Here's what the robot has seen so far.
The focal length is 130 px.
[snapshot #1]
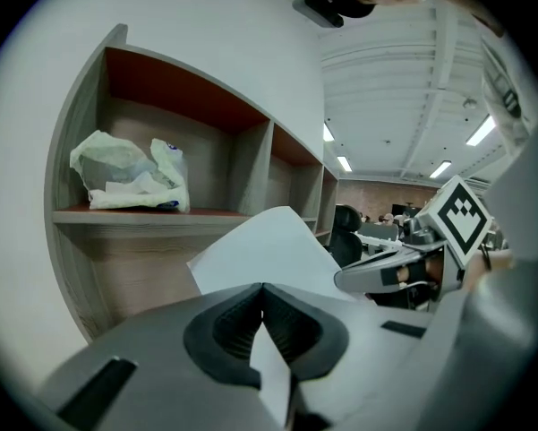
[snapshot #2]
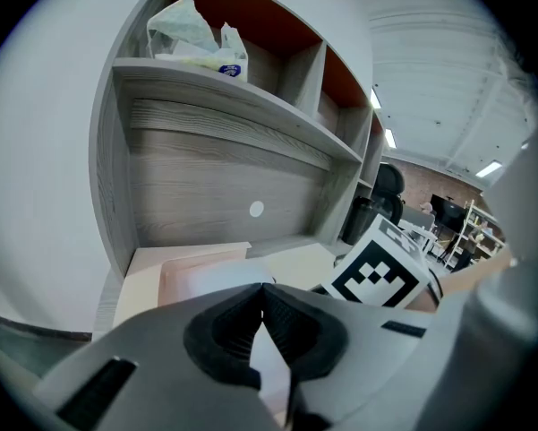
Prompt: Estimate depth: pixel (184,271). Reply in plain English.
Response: Pixel (184,271) has a depth from the camera of 22 cm.

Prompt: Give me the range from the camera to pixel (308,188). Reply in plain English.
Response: Pixel (308,188) is at a depth of 48 cm.

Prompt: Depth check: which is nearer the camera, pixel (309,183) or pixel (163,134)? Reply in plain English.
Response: Checking pixel (309,183) against pixel (163,134), the one with less depth is pixel (163,134).

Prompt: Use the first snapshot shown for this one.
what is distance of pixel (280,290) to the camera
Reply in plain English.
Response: Relative to the camera, pixel (280,290) sits at a depth of 10 cm.

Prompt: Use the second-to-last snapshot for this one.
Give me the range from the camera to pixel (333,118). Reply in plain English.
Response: The image puts pixel (333,118) at a depth of 212 cm.

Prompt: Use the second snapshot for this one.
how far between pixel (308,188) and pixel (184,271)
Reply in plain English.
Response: A string stretched from pixel (308,188) to pixel (184,271) would measure 45 cm.

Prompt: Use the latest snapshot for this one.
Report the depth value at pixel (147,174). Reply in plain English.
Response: The distance between the lens and pixel (147,174) is 20 cm.

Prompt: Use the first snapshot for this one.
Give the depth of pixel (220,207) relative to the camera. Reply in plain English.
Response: The camera sees pixel (220,207) at a depth of 34 cm.

